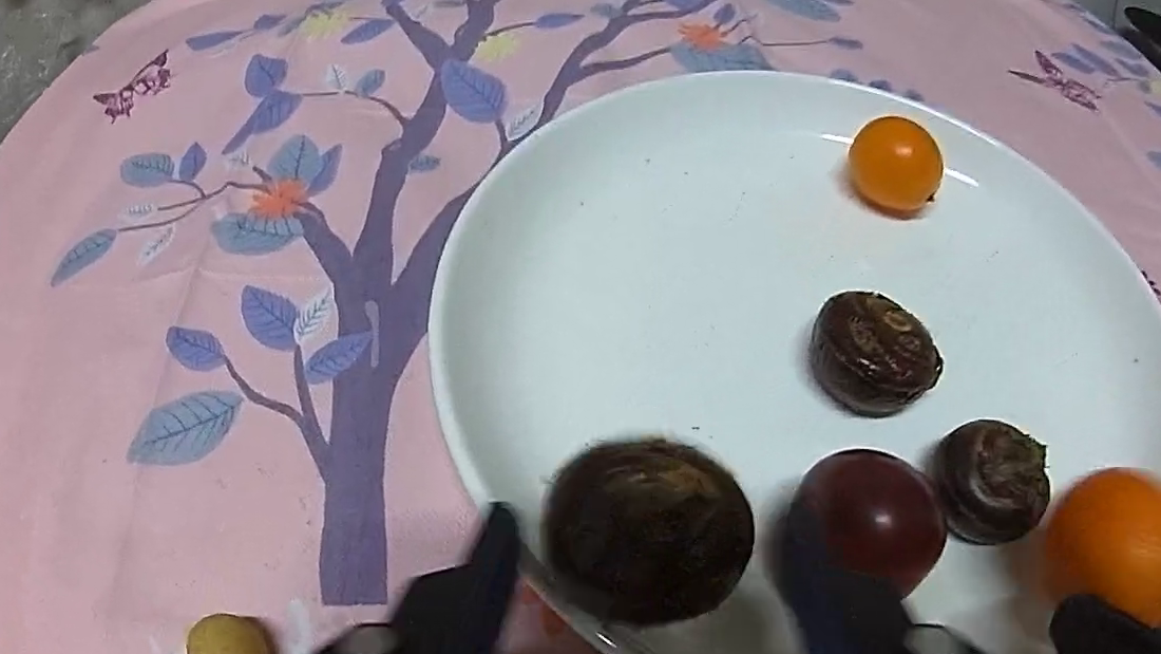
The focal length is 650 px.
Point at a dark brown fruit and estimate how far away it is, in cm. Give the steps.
Location: (650, 531)
Opposite edges: (542, 546), (752, 516)
Size in the image = √((752 − 542)² + (546 − 516)²) = 212 px
Actual size ≈ 4.1 cm
Distance = focal length × actual size ÷ size in the image = 650 × 4.1 ÷ 212 = 12.6 cm
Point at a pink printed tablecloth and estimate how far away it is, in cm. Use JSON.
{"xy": [131, 320], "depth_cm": 19.6}
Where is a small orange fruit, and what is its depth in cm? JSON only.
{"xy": [896, 164], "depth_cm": 22.6}
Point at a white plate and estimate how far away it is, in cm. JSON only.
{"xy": [659, 257], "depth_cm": 22.5}
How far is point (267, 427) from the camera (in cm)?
18.2
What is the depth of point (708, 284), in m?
0.220
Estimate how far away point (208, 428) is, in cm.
17.8
